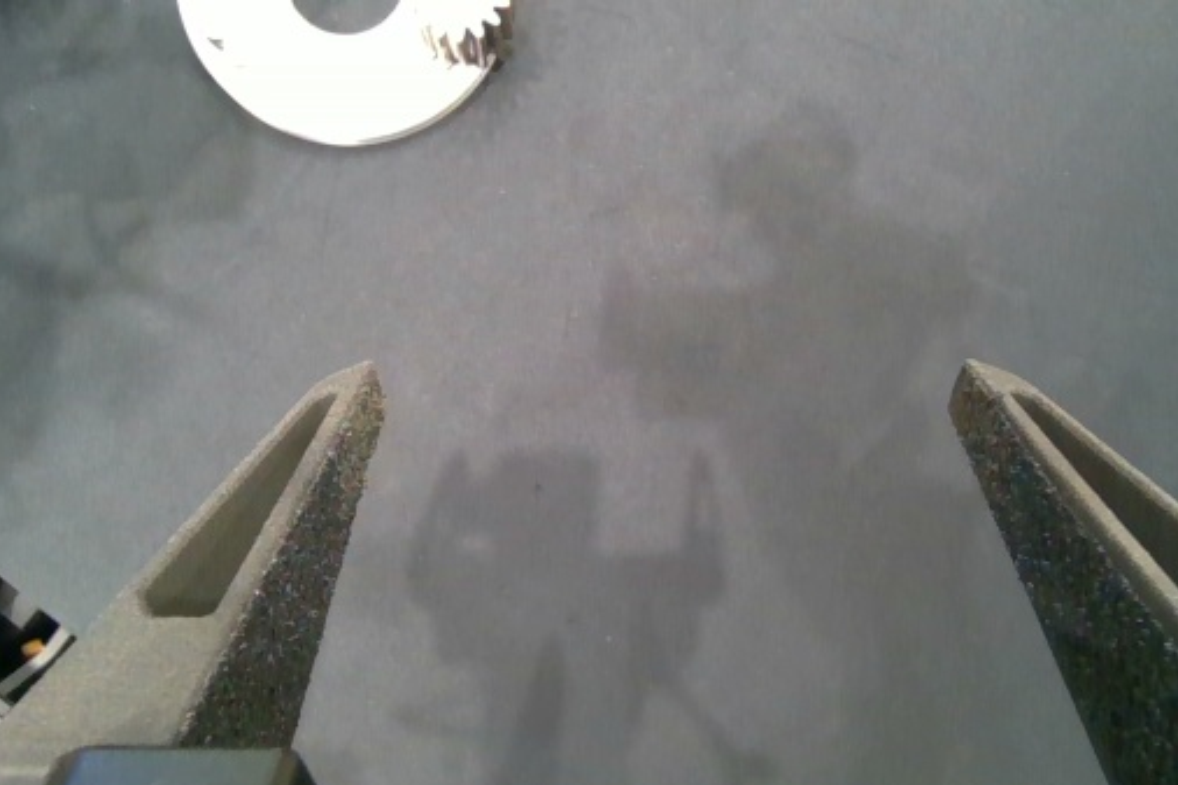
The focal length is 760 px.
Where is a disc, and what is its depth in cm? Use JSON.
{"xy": [343, 82], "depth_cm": 31.3}
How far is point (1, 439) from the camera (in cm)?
30.8
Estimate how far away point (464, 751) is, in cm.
31.5
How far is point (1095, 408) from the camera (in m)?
0.335
